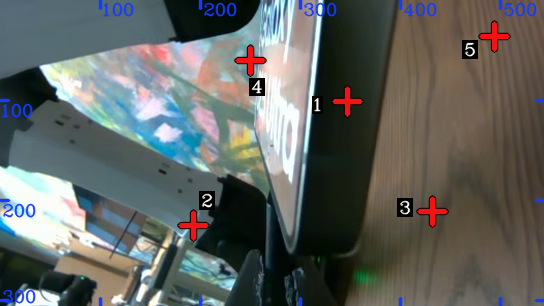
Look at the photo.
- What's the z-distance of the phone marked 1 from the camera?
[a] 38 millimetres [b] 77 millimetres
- [a] 38 millimetres
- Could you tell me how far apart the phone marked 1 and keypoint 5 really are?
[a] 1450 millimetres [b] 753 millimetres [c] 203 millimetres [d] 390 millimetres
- [d] 390 millimetres
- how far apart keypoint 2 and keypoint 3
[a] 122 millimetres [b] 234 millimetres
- [b] 234 millimetres
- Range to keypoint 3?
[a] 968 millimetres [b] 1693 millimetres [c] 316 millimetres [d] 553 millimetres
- [c] 316 millimetres
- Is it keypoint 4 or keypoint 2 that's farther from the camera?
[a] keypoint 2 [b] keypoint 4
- [b] keypoint 4
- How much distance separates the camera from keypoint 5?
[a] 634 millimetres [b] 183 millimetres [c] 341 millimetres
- [c] 341 millimetres
